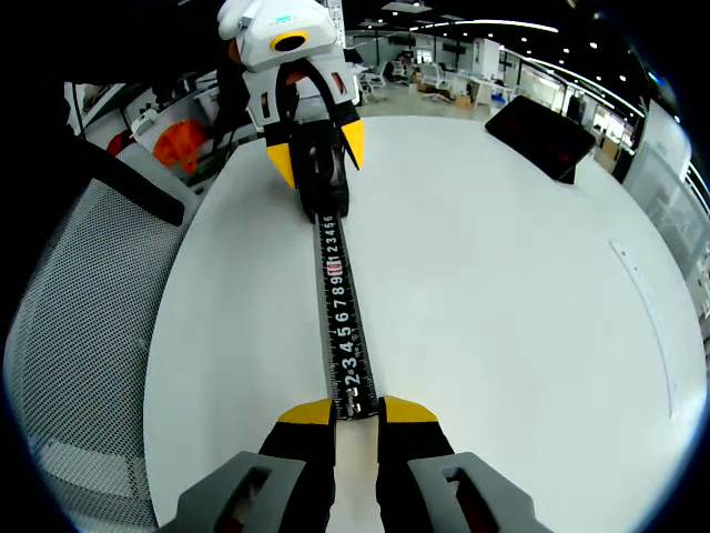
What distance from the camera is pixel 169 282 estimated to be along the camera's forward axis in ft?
0.612

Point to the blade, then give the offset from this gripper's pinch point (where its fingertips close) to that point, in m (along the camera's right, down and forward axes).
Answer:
(335, 300), offset (-0.018, -0.050, 0.028)

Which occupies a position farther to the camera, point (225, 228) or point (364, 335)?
point (225, 228)

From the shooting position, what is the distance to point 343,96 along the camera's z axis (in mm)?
160

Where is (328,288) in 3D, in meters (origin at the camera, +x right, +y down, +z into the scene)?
(-0.020, 0.004, 0.160)

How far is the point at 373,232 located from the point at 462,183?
0.449ft

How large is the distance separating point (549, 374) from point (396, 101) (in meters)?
4.047

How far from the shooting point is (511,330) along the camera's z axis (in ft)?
0.460

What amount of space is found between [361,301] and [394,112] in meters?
3.306

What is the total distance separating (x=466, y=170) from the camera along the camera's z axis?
0.845 ft

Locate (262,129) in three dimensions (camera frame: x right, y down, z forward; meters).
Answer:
(-0.091, -0.147, 0.178)

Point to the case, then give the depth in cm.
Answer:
[323,178], 19.2 cm

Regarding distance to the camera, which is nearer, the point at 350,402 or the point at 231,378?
the point at 350,402

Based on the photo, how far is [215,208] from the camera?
25.3cm

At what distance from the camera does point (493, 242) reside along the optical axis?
0.186 meters

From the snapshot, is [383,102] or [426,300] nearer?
[426,300]

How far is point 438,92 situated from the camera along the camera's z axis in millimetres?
3033

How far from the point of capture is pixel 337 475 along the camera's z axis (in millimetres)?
99

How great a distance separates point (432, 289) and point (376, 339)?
55 mm
